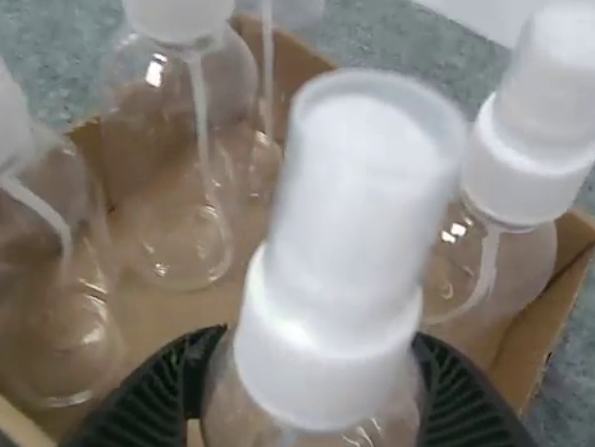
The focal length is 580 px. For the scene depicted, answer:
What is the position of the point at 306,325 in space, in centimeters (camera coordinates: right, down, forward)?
(0.1, 1.2, 7.0)

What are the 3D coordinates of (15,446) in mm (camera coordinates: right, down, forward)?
(-83, 66, 175)

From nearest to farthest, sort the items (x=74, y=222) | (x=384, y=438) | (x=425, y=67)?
(x=384, y=438), (x=74, y=222), (x=425, y=67)

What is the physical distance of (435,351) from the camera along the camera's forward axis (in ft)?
0.372

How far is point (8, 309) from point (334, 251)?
94mm

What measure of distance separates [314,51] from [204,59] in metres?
0.087

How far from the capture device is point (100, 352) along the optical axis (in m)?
0.173

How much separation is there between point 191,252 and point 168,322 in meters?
0.028

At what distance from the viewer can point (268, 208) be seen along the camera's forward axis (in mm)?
235

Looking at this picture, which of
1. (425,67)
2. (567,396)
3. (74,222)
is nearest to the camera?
(74,222)

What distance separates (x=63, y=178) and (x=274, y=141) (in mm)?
139

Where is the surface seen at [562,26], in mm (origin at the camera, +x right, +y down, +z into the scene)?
(42, -31, 91)

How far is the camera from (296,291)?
0.067m

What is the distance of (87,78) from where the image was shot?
258 millimetres

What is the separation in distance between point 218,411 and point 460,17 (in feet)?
0.939

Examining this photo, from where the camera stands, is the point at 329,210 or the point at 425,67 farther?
the point at 425,67

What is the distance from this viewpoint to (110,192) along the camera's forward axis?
8.87 inches

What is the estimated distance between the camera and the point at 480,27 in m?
0.319

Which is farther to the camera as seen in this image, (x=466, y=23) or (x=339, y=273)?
(x=466, y=23)

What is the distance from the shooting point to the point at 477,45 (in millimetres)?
319

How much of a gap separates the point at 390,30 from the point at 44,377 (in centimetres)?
24.4

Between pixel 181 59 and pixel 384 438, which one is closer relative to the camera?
pixel 384 438

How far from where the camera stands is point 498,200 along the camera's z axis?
112 mm
